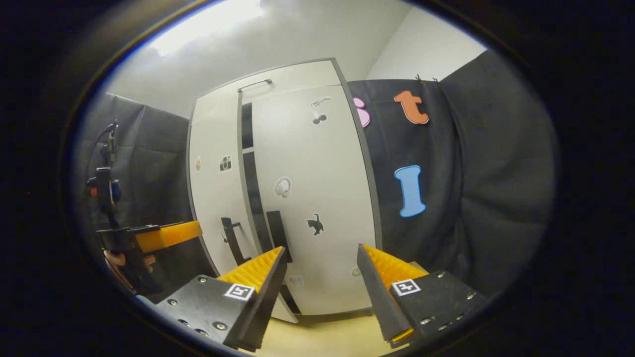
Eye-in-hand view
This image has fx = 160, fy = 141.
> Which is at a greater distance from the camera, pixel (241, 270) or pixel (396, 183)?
pixel (396, 183)
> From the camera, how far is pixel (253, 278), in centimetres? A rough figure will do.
8 centimeters
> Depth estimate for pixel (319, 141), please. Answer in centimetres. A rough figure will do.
37 centimeters
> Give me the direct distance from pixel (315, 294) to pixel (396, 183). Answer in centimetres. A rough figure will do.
74 centimeters
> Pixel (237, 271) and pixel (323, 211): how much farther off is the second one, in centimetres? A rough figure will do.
27 centimeters
